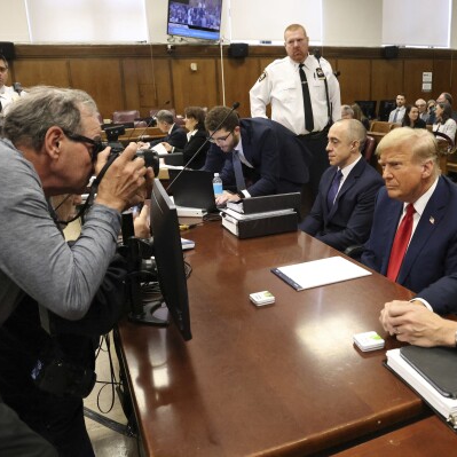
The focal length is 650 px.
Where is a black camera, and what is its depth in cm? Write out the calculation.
Location: (63, 378)
Edges: (32, 370), (93, 385)
Size in pixels = √((93 - 32)² + (385 - 370)²) = 63 px
Real size ≈ 14.1 cm
Distance from the camera = focal length · real size / size in pixels = 650 · 14.1 / 63 = 145.5 cm
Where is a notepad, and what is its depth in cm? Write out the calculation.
Location: (320, 273)
Edges: (270, 270), (368, 270)
Size in pixels = 368 - 270 = 98 px
Real size ≈ 28.6 cm
Distance from the camera = focal length · real size / size in pixels = 650 · 28.6 / 98 = 189.7 cm
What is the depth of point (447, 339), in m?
1.394
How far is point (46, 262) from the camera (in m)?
1.243
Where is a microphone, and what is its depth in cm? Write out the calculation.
Location: (203, 144)
Edges: (166, 190), (238, 102)
Size in pixels = √((238 - 166)² + (190 - 102)²) = 114 px
Real size ≈ 49.6 cm
Distance from the camera = focal length · real size / size in pixels = 650 · 49.6 / 114 = 282.8 cm
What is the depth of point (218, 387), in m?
1.354
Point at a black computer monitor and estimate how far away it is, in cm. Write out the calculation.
Location: (170, 260)
Edges: (157, 180), (186, 340)
Size in pixels = √((186 - 157)² + (340 - 180)²) = 163 px
Real size ≈ 35.8 cm
Distance from the camera = focal length · real size / size in pixels = 650 · 35.8 / 163 = 142.8 cm
